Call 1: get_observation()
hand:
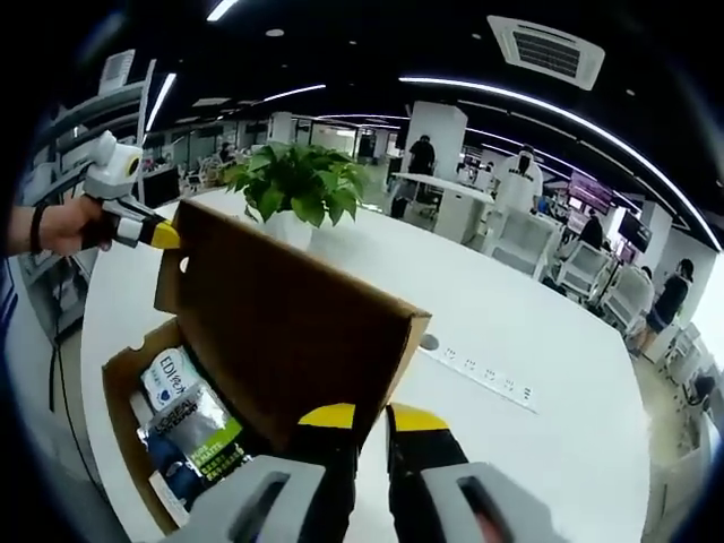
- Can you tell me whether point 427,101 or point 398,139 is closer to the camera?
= point 427,101
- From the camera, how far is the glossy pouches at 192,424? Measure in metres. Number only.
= 0.164
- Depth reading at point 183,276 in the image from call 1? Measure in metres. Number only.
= 0.214
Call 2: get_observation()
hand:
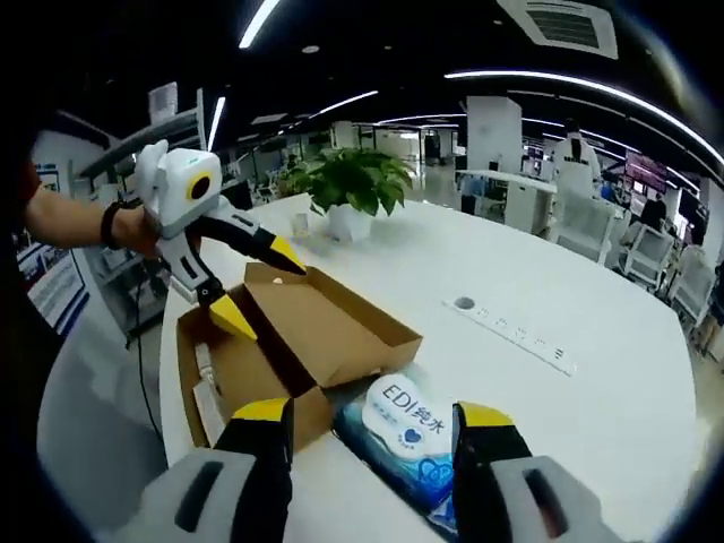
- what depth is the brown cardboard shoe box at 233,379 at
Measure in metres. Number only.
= 0.319
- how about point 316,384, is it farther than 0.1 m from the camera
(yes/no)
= yes
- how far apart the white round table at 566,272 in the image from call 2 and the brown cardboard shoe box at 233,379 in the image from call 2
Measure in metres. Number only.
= 0.843
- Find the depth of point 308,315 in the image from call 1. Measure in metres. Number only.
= 0.118
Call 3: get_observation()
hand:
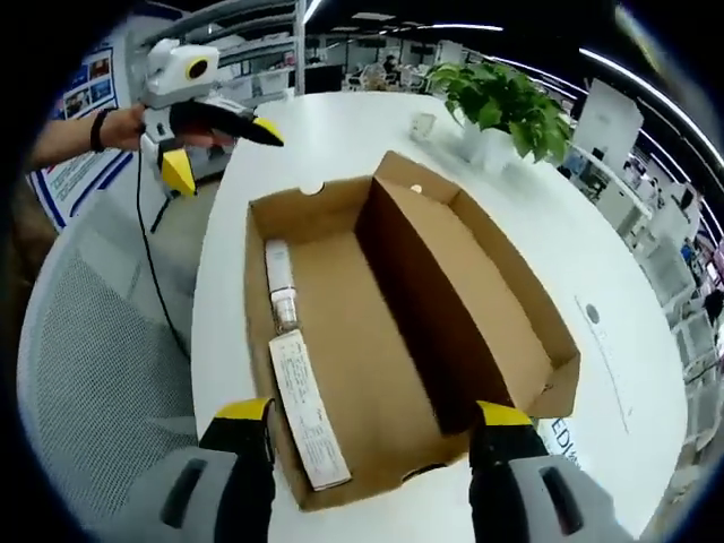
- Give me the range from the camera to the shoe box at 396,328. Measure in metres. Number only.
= 0.251
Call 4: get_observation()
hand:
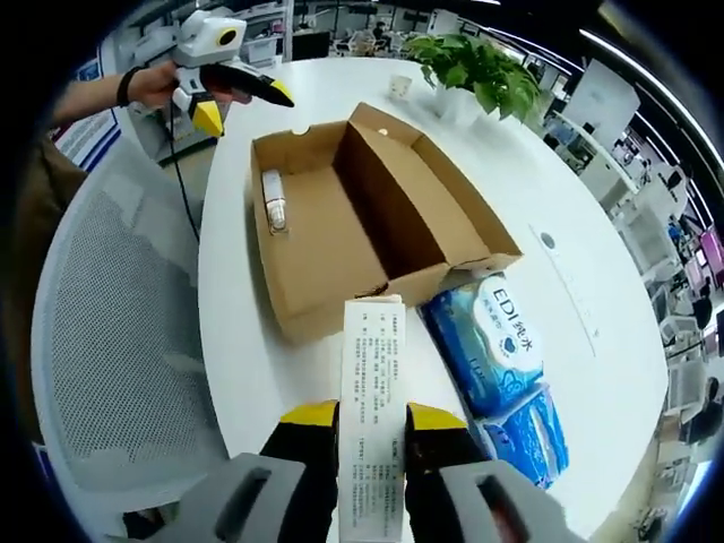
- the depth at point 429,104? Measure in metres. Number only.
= 0.599
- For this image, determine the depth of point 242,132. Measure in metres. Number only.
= 0.422
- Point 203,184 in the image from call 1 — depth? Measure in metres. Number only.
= 3.449
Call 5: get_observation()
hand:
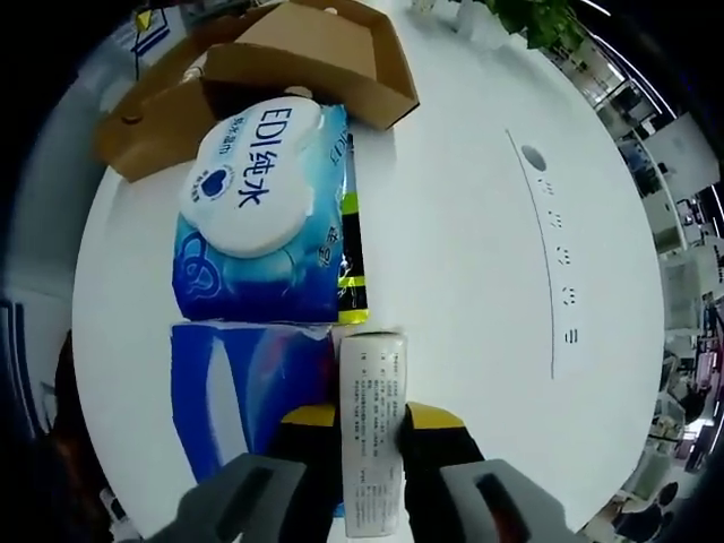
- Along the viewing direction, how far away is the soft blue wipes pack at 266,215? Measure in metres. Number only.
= 0.090
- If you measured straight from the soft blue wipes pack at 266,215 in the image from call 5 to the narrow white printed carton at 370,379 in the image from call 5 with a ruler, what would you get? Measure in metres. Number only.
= 0.080
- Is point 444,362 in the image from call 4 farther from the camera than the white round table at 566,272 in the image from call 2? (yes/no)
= no
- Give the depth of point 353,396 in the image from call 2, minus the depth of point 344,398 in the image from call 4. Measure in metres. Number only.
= 0.171
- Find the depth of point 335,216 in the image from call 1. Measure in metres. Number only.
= 0.613
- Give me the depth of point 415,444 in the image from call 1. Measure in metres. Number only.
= 0.071
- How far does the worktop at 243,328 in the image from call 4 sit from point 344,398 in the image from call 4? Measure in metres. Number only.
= 0.206
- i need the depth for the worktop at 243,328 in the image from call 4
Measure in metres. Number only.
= 0.242
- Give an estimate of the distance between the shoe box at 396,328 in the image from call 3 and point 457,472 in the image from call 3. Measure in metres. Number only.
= 0.166
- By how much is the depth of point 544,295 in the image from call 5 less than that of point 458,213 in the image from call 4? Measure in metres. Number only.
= 0.136
